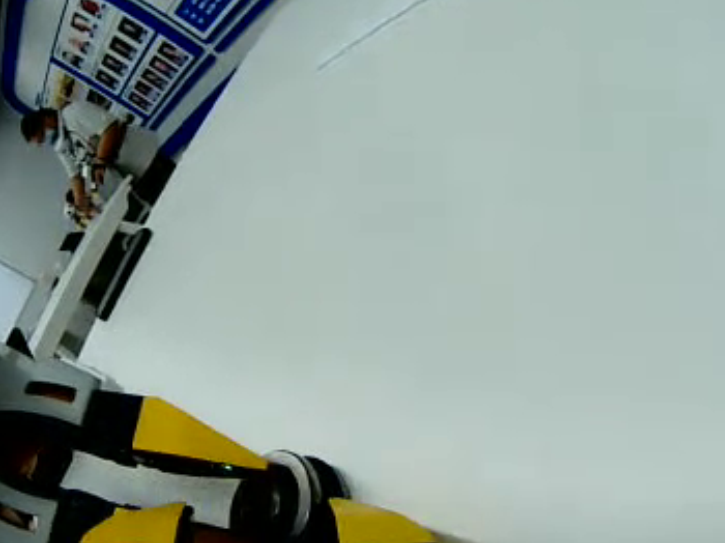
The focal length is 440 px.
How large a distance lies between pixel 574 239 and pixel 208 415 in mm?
195

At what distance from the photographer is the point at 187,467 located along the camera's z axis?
124 mm

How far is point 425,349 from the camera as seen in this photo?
0.146 meters

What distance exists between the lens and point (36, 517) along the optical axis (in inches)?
3.90

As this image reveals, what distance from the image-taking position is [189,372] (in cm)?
26.1

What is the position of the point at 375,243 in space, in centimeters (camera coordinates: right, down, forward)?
(0.6, -1.2, 19.8)

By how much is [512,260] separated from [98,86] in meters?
3.745

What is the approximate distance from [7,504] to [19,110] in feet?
15.967

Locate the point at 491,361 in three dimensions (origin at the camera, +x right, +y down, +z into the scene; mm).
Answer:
(39, 26, 126)

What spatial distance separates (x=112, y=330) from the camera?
0.476 metres

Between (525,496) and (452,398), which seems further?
(452,398)

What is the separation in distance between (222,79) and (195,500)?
117.36 inches

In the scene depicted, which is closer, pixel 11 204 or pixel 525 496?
pixel 525 496

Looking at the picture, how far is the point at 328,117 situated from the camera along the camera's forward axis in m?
0.323

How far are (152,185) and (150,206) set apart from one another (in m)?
0.124

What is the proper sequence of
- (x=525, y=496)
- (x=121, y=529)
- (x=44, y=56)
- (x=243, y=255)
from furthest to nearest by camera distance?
(x=44, y=56) > (x=243, y=255) > (x=525, y=496) > (x=121, y=529)

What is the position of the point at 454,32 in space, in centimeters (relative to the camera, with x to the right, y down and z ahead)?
(6.8, -15.4, 25.3)

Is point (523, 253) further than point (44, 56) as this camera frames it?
No

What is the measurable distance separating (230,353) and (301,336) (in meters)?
0.061

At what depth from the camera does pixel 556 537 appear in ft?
0.273

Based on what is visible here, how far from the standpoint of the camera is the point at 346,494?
0.423ft

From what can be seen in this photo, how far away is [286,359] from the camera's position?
0.644 feet

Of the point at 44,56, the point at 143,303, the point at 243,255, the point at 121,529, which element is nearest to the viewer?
the point at 121,529
